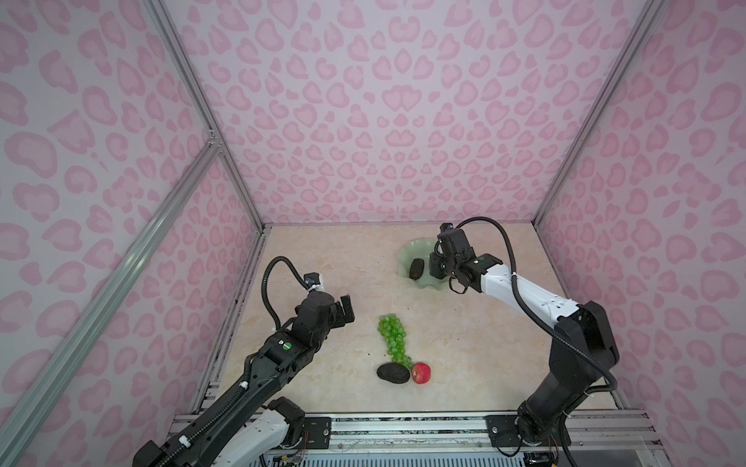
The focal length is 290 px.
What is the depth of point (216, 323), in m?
0.980
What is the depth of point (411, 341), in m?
0.912
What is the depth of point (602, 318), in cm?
47.4
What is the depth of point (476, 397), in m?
0.810
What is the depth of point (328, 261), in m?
1.115
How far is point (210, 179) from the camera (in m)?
0.942
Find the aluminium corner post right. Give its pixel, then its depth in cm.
(593, 116), 89.1 cm
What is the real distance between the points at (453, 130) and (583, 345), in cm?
74.7
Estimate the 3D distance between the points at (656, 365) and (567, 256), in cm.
43.8
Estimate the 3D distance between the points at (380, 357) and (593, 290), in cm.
73.4
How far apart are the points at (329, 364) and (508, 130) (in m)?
0.936
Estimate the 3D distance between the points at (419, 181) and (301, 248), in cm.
53.5
